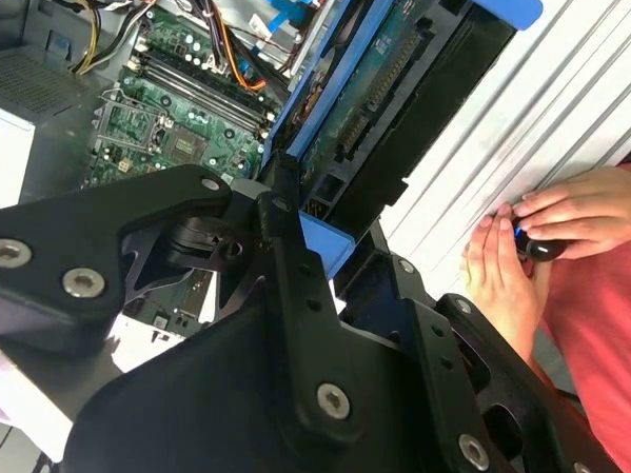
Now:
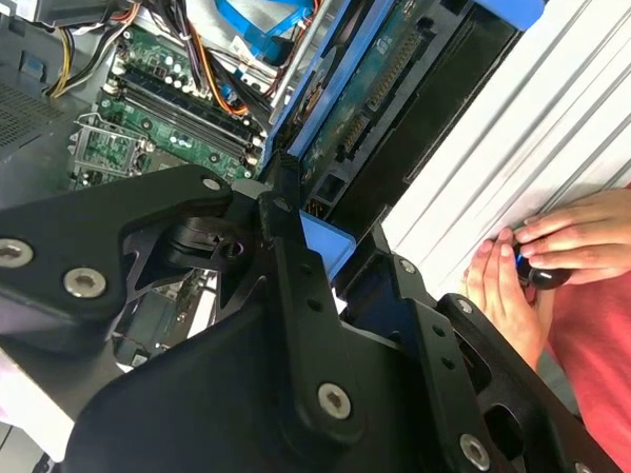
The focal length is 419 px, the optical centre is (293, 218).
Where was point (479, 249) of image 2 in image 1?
[479, 223]
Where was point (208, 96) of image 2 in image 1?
[225, 73]
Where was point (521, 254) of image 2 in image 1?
[520, 227]
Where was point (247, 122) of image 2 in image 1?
[261, 98]
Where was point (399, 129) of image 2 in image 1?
moved
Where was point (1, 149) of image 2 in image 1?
[38, 115]
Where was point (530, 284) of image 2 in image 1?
[528, 258]
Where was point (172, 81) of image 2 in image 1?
[191, 59]
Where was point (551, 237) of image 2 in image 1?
[548, 210]
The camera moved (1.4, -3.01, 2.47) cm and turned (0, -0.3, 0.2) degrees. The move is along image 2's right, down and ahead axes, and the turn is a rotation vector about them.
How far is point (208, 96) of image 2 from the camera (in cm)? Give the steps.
Same point in image 1: (225, 73)
Lens distortion: small
With the camera's turn undone = (225, 73) rotated by (0, 0.3, -0.2) degrees = (227, 73)
Disparity in y = 73 − 96 = -23 px
Pixels from centre = 73 − 218 = -145 px
Depth = (focal length × move down − pixels from centre × move ahead) / disparity = (419 × (-3.01) − (-145) × 2.47) / (-23) = (-1261.19 − (-358.15)) / (-23) = -903.04 / (-23) = 39.3 cm
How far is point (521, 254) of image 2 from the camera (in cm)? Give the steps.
Same point in image 1: (520, 227)
Lens distortion: small
With the camera's turn undone = (520, 227) rotated by (0, 0.3, -0.2) degrees = (523, 226)
Disparity in y = 226 − 254 = -28 px
Pixels from centre = 226 − 218 = 8 px
Depth = (focal length × move down − pixels from centre × move ahead) / disparity = (419 × (-3.01) − 8 × 2.47) / (-28) = (-1261.19 − 19.76) / (-28) = -1280.95 / (-28) = 45.7 cm
